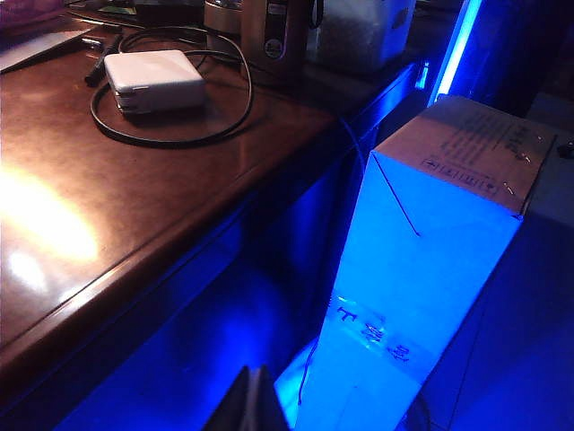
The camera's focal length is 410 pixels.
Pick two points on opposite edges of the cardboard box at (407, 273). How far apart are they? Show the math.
Real size ≈ 11.4 cm
Edges: (344, 249), (474, 299)
Size in pixels = √((474 - 344)² + (299 - 249)²) = 139 px
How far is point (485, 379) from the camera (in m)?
1.101
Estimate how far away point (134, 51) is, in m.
0.505
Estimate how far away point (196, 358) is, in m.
0.552
